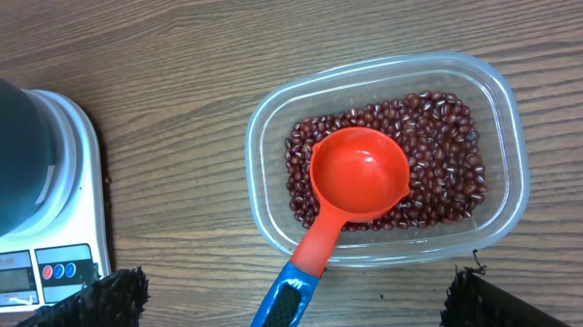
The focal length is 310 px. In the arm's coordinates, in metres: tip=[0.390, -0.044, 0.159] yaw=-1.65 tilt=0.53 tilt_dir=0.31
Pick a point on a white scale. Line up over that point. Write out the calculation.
White scale: at (49, 255)
Spot straight below the gripper: (334, 240)
Error right in the image ≈ -0.284 m
Error up in the image ≈ -0.035 m
Image right, in the arm's axes = (cos(yaw), sin(yaw)) = (cos(-1.65), sin(-1.65)) = (-0.079, -0.997)
Image up, in the arm's axes = (-sin(yaw), cos(yaw)) = (0.997, -0.079)
Move = error right * image right + error up * image up = -0.284 * (-0.079, -0.997) + (-0.035) * (0.997, -0.079) = (-0.012, 0.286) m
New position = tip + move = (0.390, -0.044) + (-0.012, 0.286) = (0.378, 0.242) m
Length of the move = sqrt((-0.012)^2 + 0.286^2) = 0.286 m
Lined up already (within 0.02 m)? 0.286 >= 0.02, so no
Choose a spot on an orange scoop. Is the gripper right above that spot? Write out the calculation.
Orange scoop: at (358, 160)
Spot straight below the gripper: (334, 240)
Error right in the image ≈ 0.013 m
Error up in the image ≈ 0.050 m
Image right, in the arm's axes = (cos(yaw), sin(yaw)) = (cos(-1.65), sin(-1.65)) = (-0.079, -0.997)
Image up, in the arm's axes = (-sin(yaw), cos(yaw)) = (0.997, -0.079)
Move = error right * image right + error up * image up = 0.013 * (-0.079, -0.997) + 0.050 * (0.997, -0.079) = (0.049, -0.017) m
New position = tip + move = (0.390, -0.044) + (0.049, -0.017) = (0.439, -0.061) m
Length of the move = sqrt(0.049^2 + (-0.017)^2) = 0.052 m
Lined up (within 0.02 m)? 0.052 >= 0.02, so no
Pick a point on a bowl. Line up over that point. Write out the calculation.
Bowl: at (372, 81)
Spot straight below the gripper: (334, 240)
Error right in the image ≈ 0.023 m
Error up in the image ≈ 0.096 m
Image right, in the arm's axes = (cos(yaw), sin(yaw)) = (cos(-1.65), sin(-1.65)) = (-0.079, -0.997)
Image up, in the arm's axes = (-sin(yaw), cos(yaw)) = (0.997, -0.079)
Move = error right * image right + error up * image up = 0.023 * (-0.079, -0.997) + 0.096 * (0.997, -0.079) = (0.094, -0.031) m
New position = tip + move = (0.390, -0.044) + (0.094, -0.031) = (0.484, -0.075) m
Length of the move = sqrt(0.094^2 + (-0.031)^2) = 0.099 m
Lined up already (within 0.02 m)? 0.099 >= 0.02, so no
